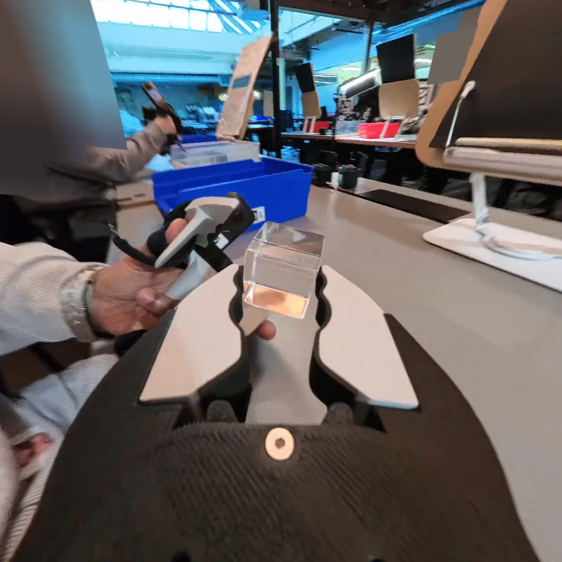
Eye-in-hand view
**Are the camera and the point at <412, 259> separated by more than 230mm? (yes/no)**
yes

**What is the distance between the camera and the point at <337, 142>? Use mm.**
2260mm

**What's the distance to the point at <74, 368> from the camera position? Use mm.**
319mm

